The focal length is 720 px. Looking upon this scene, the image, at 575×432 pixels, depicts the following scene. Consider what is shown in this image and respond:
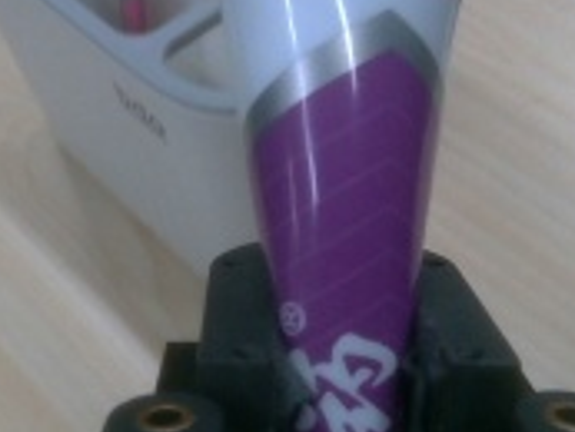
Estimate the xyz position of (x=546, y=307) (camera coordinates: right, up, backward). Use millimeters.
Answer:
(93, -33, -262)

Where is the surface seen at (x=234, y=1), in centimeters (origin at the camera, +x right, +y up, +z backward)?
(-0.7, 2.7, -9.4)

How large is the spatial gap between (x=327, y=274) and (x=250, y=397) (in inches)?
0.70

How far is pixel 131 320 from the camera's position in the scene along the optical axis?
263mm

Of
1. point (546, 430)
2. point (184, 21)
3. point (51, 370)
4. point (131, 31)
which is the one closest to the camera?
point (546, 430)

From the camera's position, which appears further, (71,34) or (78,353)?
(78,353)

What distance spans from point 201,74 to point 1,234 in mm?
144

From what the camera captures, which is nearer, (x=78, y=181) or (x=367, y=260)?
(x=367, y=260)

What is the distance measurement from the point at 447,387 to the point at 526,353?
7.47 inches

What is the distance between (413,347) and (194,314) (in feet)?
0.611

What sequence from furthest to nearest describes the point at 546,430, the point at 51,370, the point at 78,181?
the point at 78,181
the point at 51,370
the point at 546,430

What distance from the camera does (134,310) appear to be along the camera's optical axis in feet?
0.871

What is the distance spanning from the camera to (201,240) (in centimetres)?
23.7

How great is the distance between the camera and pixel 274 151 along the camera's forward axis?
89mm

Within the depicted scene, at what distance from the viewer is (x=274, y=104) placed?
0.090 m

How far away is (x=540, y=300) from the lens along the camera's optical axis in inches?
10.36

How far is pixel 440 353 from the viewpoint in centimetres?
7.9

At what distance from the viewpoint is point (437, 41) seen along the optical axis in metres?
0.092

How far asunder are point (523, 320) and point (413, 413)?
191 mm

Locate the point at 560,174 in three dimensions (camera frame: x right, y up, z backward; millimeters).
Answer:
(109, 16, -294)

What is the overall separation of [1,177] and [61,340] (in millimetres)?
85

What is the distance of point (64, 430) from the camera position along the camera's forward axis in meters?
0.241

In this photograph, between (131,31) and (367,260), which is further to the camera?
(131,31)
